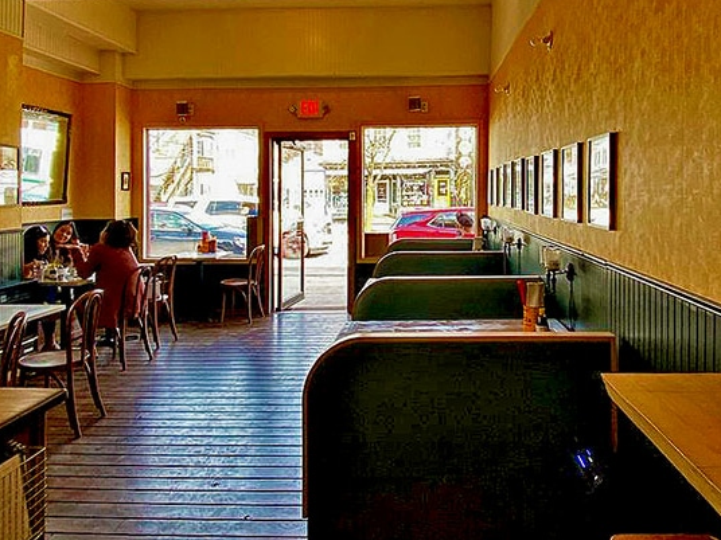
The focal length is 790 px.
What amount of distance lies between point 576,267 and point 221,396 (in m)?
2.99

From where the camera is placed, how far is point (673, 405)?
1.67m

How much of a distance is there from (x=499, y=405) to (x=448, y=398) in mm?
193

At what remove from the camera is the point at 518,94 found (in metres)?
6.52

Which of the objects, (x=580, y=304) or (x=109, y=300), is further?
(x=109, y=300)

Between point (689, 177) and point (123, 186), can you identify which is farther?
point (123, 186)

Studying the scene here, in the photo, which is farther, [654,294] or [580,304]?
[580,304]

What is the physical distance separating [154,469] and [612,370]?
2.64 m

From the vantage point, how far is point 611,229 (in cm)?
344

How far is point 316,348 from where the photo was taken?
7813 mm

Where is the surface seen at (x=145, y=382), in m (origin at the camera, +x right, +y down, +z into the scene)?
(-1.73, 0.91, 6.48)

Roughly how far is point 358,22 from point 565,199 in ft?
19.2

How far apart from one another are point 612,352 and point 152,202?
27.8 ft

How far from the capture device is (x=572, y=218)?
14.0 ft

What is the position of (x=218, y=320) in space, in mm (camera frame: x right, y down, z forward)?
(-1724, 616, 9733)

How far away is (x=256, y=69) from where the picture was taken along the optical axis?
31.8 feet

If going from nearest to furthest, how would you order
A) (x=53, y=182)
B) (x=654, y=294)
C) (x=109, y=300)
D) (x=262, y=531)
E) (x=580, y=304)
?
(x=654, y=294) → (x=262, y=531) → (x=580, y=304) → (x=109, y=300) → (x=53, y=182)

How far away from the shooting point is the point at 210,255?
10.1 m

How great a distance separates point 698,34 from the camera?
2.37m

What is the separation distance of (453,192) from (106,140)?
4328mm

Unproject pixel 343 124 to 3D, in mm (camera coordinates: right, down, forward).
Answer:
(-206, -1831, 9935)

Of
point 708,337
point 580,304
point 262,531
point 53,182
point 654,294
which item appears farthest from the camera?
point 53,182

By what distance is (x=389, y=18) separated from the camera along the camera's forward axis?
951cm
